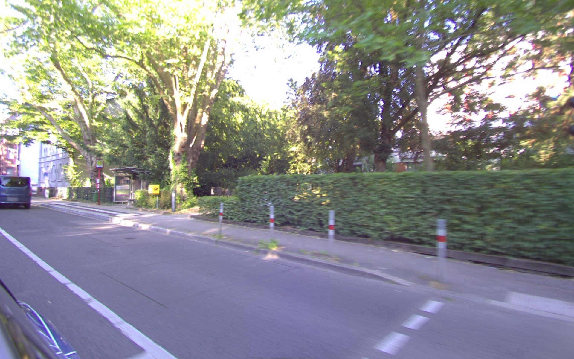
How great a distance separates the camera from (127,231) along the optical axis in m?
10.3

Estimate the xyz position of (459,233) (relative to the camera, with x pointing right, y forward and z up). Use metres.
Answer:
(3.77, 6.34, -1.14)

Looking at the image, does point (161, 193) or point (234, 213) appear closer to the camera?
point (234, 213)

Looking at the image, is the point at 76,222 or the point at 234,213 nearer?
the point at 234,213

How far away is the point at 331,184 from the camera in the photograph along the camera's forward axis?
8212 millimetres

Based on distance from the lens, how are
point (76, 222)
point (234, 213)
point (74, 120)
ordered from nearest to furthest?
point (234, 213) < point (76, 222) < point (74, 120)

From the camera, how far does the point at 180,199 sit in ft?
53.4

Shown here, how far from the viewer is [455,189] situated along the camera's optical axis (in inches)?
246

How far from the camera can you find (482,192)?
5814 mm

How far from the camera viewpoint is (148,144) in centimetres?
1846

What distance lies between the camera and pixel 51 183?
37568 millimetres

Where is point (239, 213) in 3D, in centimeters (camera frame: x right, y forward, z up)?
(-155, 1074, -121)

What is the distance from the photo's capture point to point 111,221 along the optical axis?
13.3 metres

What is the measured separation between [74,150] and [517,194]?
1381 inches

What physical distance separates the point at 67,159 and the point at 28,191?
19.5 m

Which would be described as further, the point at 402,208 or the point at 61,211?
the point at 61,211

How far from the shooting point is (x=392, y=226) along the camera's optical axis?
7.13 metres

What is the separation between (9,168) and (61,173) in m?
26.1

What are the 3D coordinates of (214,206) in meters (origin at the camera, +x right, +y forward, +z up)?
(-2.70, 11.88, -1.09)

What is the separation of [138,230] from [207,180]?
37.1ft

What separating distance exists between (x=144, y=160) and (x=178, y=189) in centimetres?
557

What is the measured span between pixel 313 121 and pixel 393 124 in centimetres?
437

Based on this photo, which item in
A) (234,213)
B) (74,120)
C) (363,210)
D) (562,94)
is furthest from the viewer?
(74,120)
